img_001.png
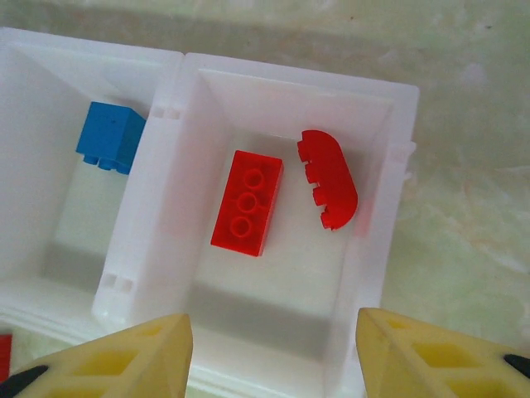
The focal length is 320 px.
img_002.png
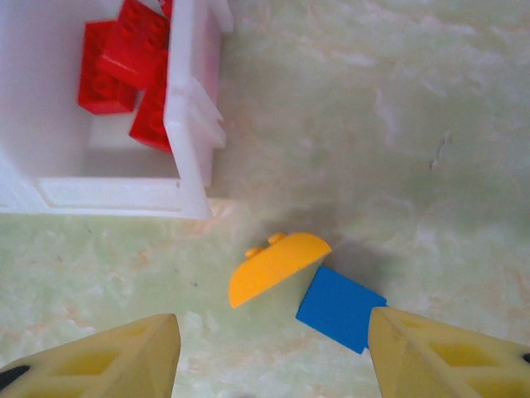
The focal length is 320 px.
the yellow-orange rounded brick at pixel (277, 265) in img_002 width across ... 2.0 centimeters
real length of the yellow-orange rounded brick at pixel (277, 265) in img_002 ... 5.7 centimeters
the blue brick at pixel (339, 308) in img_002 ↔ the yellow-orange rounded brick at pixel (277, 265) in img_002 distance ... 4.0 centimeters
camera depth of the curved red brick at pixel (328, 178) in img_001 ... 19.4 centimeters
